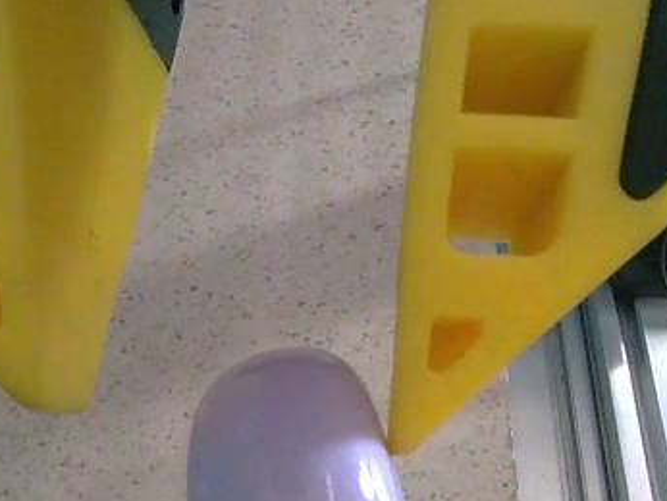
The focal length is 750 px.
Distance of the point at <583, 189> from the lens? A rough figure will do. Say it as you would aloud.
seven centimetres
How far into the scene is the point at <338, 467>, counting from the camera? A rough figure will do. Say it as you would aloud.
six centimetres
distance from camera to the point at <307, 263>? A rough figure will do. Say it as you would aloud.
thirty-eight centimetres
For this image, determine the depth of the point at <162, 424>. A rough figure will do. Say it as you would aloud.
thirty-four centimetres
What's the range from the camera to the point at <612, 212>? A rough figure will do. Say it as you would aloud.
seven centimetres
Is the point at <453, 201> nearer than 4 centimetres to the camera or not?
no
